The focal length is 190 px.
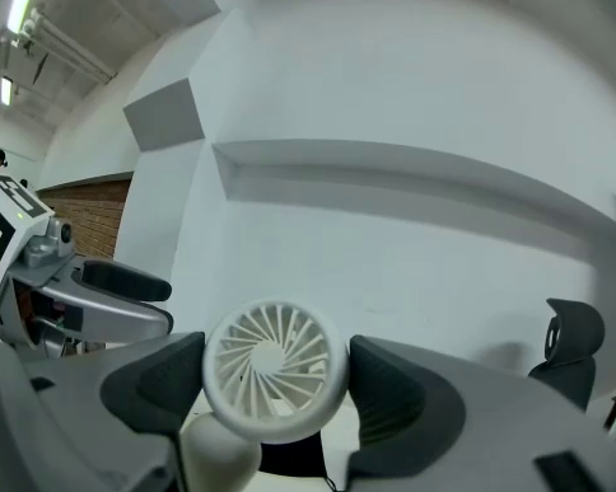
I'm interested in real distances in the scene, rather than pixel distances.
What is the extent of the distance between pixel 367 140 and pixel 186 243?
59.6 centimetres

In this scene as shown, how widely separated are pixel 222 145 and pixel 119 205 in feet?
3.185

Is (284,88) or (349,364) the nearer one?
(349,364)

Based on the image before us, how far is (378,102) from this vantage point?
465 mm

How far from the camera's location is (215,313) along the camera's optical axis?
0.631 metres

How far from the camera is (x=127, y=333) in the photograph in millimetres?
83

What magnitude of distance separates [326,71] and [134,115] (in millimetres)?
738

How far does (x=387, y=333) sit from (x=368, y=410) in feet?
1.785

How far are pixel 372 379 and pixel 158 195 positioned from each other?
745 millimetres

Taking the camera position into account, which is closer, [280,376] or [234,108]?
[280,376]

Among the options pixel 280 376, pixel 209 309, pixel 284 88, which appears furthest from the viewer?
pixel 209 309

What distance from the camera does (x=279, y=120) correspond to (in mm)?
508

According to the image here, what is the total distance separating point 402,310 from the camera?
1.754 ft

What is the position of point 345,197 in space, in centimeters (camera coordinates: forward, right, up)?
(61.0, 12.2, 15.5)

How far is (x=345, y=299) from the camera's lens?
1.864ft

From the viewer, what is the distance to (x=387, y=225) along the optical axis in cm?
57.6

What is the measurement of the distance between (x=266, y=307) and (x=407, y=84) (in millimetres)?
721

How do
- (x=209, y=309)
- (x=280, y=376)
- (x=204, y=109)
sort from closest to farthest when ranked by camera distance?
(x=280, y=376)
(x=204, y=109)
(x=209, y=309)

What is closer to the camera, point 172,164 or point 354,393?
point 354,393

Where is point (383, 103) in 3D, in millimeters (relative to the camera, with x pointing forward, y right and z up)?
(462, 226, 399)

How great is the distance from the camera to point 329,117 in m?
0.481

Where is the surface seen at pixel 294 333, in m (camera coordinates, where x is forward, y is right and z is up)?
(0.076, -0.005, -0.036)

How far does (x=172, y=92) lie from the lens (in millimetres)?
411
